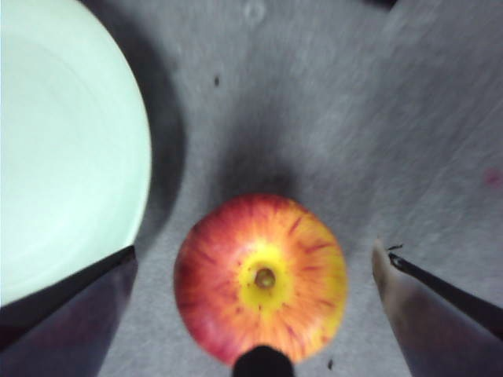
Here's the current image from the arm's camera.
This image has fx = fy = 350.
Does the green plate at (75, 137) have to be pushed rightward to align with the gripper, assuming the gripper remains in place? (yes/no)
yes
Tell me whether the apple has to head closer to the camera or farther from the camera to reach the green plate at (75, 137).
farther
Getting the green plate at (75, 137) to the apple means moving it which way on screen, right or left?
right
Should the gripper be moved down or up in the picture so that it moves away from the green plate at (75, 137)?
down
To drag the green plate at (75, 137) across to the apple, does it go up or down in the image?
down
